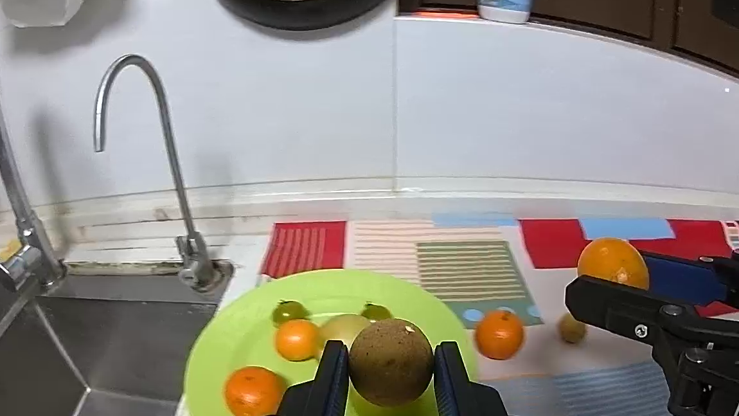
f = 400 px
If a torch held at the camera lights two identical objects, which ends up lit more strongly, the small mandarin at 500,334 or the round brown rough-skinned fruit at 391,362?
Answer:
The round brown rough-skinned fruit.
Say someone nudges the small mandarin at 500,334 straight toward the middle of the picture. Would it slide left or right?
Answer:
Left.
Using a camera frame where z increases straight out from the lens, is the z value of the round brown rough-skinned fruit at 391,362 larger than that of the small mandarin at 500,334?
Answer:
No.
